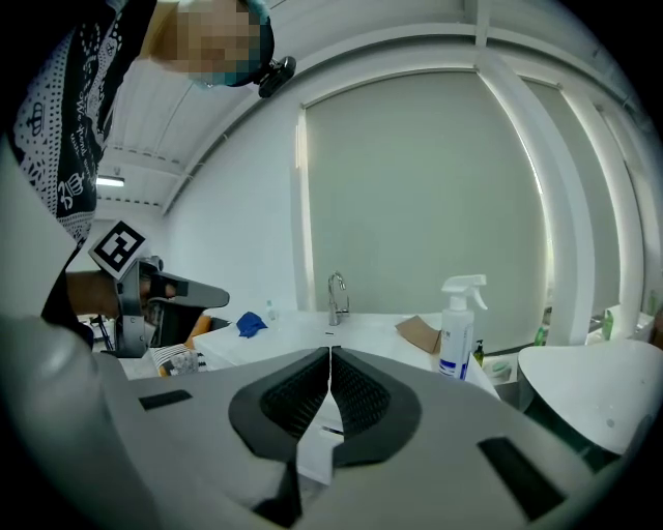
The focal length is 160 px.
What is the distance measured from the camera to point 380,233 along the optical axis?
0.84m

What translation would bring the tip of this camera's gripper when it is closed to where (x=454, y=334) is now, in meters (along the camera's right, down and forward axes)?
(0.224, 0.060, 0.116)

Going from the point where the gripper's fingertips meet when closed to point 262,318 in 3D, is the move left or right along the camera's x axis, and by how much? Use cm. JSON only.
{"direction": "left", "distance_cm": 40.5}

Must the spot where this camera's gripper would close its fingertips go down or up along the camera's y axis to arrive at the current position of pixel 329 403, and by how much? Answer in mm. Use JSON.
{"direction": "down", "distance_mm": 200}

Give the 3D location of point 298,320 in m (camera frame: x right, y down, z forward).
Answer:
(-0.186, 0.278, 0.839)

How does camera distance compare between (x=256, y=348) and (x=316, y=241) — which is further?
(x=316, y=241)

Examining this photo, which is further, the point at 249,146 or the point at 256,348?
the point at 249,146

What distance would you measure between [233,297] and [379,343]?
1.22m

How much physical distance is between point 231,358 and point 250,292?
0.73 metres

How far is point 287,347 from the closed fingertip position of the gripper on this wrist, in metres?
0.56

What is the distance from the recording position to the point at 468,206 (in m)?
0.63

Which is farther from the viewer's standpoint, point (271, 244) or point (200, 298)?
point (271, 244)

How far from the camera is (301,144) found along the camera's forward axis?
3.328 feet

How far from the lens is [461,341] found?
0.693 ft

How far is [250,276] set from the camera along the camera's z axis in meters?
1.07

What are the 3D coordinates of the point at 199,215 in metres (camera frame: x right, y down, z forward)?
(-1.674, -0.701, 1.548)

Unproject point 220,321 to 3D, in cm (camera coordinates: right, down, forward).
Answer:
(-105.8, 47.7, 124.6)

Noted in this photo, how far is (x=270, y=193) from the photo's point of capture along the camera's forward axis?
0.97 meters

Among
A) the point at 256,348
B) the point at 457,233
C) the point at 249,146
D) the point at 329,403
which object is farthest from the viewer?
the point at 249,146

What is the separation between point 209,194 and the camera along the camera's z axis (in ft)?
4.67

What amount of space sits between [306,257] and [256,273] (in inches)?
15.16

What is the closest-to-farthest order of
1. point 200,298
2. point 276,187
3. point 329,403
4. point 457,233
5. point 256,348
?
1. point 200,298
2. point 329,403
3. point 256,348
4. point 457,233
5. point 276,187

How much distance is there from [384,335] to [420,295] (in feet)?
1.14

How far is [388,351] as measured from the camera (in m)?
0.47

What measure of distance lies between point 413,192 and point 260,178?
1072 millimetres

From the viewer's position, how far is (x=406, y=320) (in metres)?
0.59

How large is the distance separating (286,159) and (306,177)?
189 millimetres
